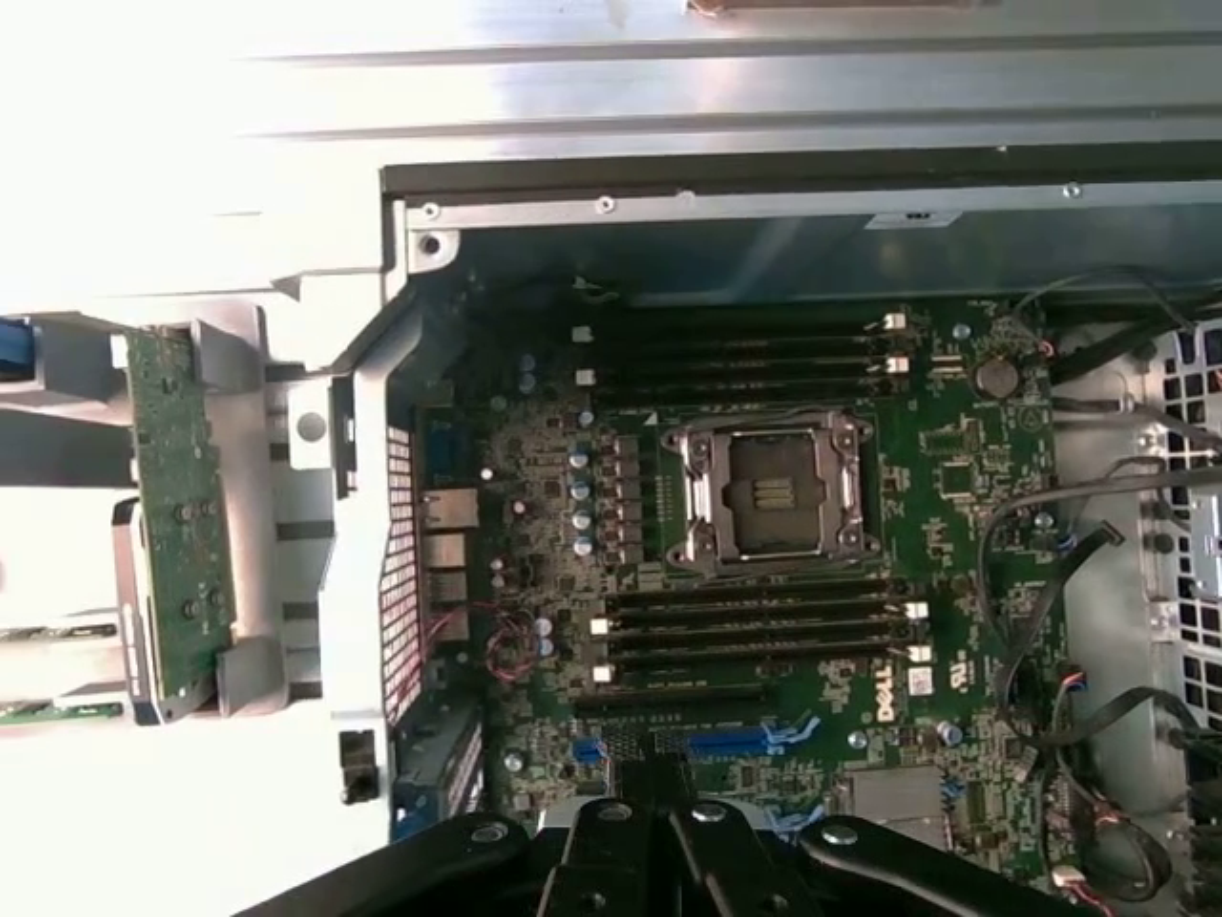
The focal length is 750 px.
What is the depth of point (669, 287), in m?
0.343
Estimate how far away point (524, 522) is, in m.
0.359
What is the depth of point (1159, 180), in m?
0.220
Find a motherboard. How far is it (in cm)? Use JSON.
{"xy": [955, 440], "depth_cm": 36.7}
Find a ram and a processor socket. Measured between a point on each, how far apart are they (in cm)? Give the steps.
Ram: pixel (62, 633), depth ≈ 34.7 cm
Processor socket: pixel (772, 493), depth ≈ 36.0 cm
Offset in the image plane ≈ 34.0 cm
Depth offset = 36.0 − 34.7 = 1.3 cm
Total distance = √(offset in the image plane² + depth offset²) = √(34.0² + 1.3²) = 34.0 cm
